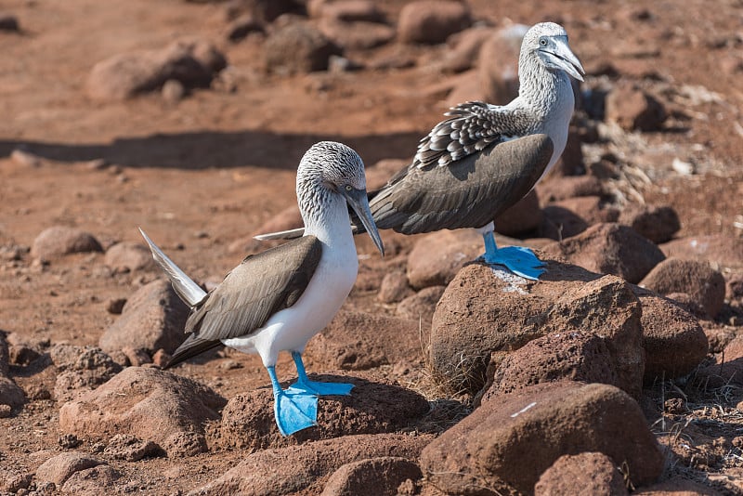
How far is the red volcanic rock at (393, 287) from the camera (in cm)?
1560.9
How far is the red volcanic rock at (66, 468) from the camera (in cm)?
1006.2
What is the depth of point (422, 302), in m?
14.367
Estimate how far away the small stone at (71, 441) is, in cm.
1108.6
